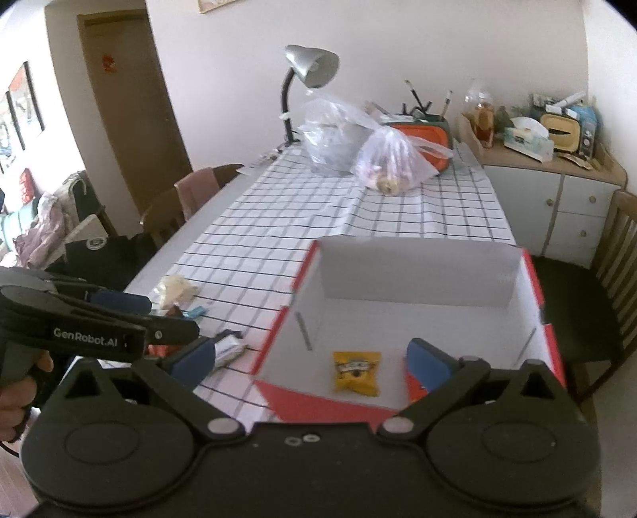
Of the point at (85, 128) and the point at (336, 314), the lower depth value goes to the point at (336, 314).
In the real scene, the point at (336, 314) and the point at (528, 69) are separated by 45 inches, point to point.
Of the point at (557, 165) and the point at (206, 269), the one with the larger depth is the point at (557, 165).
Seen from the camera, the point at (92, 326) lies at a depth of 4 inches.
